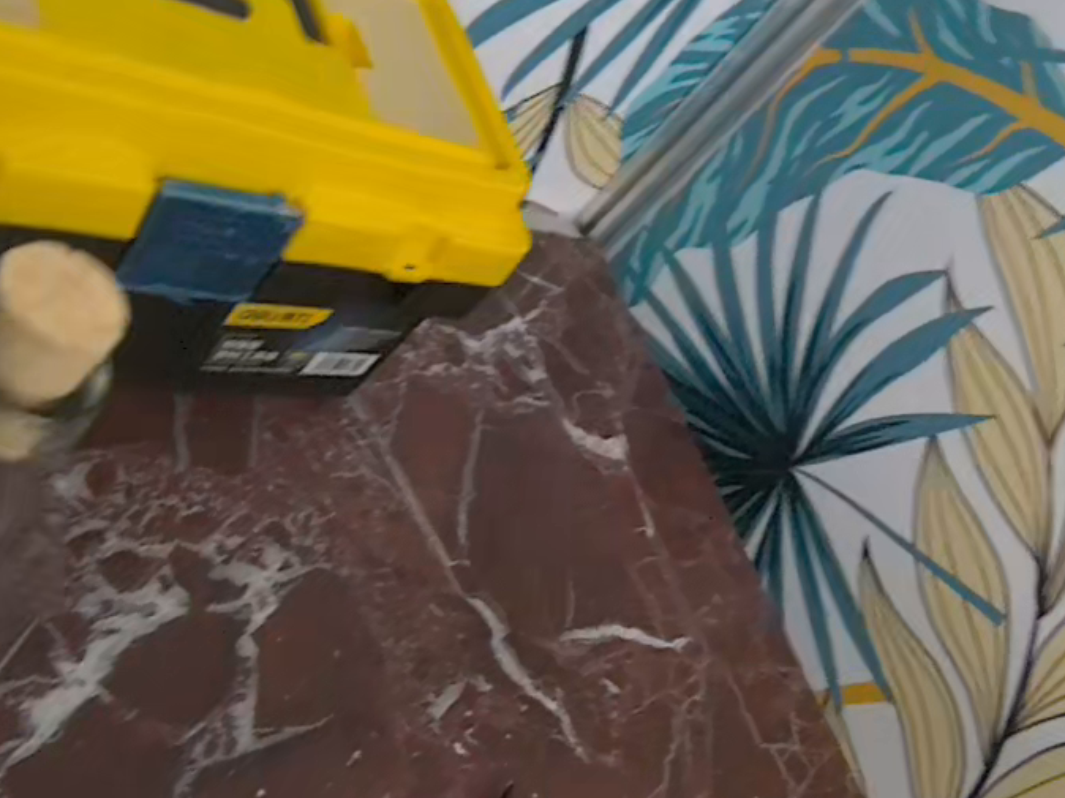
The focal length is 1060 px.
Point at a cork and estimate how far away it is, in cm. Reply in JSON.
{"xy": [51, 327], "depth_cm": 18.7}
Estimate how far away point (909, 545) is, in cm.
81.4
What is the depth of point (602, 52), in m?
0.803
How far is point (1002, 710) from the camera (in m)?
0.771
